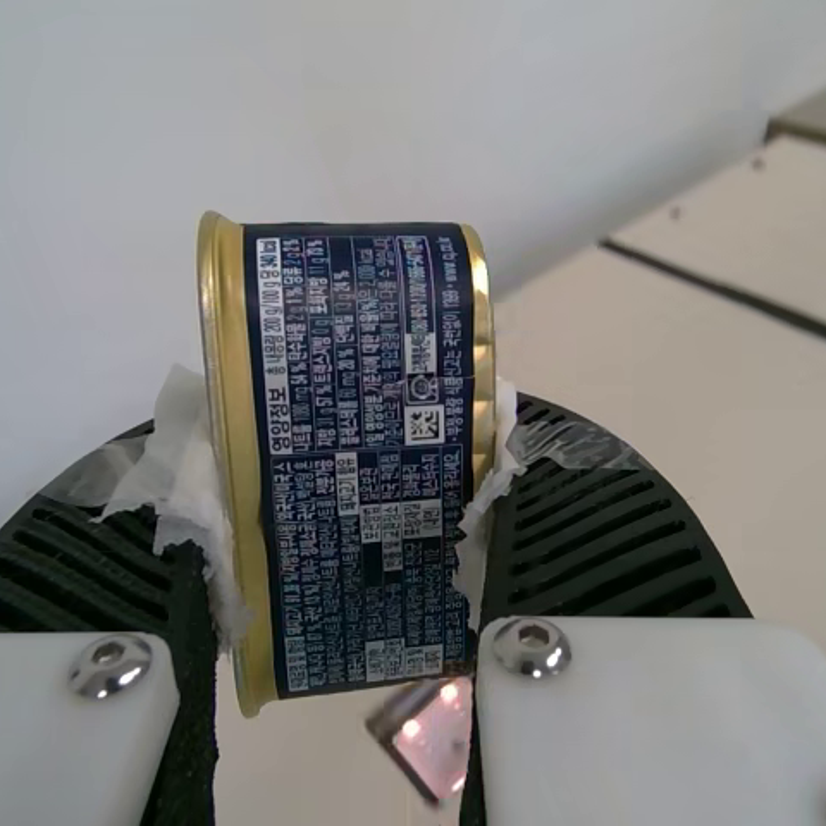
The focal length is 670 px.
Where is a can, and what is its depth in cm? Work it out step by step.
Position in the image: (348, 336)
Edges: (338, 227), (379, 684)
Span in the image = √((379 − 338)² + (684 − 227)²) = 459 px
True span ≈ 7.8 cm
Distance = focal length × true span / span in the image = 670 × 7.8 / 459 = 11.4 cm
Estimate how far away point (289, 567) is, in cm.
11.0
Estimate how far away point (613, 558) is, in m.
0.09
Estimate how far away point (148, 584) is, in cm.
8.7
